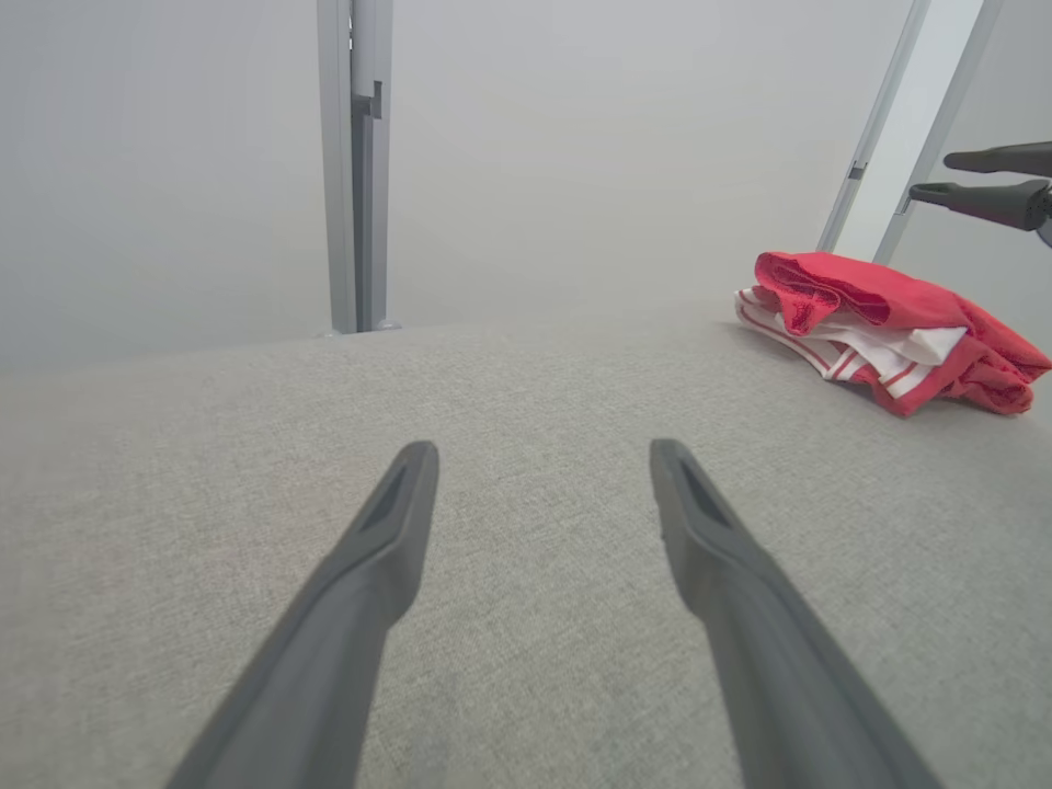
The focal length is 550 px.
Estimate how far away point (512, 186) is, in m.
0.685
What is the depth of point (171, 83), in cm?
44.2
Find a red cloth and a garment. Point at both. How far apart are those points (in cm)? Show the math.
Red cloth: at (822, 283), depth ≈ 40.5 cm
Garment: at (890, 335), depth ≈ 37.4 cm
Gap in the image plane ≈ 5.3 cm
Depth gap = 40.5 - 37.4 = 3.1 cm
Straight-line distance = √(gap in the image plane² + depth gap²) = √(5.3² + 3.1²) = 6.1 cm
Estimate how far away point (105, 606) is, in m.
0.151
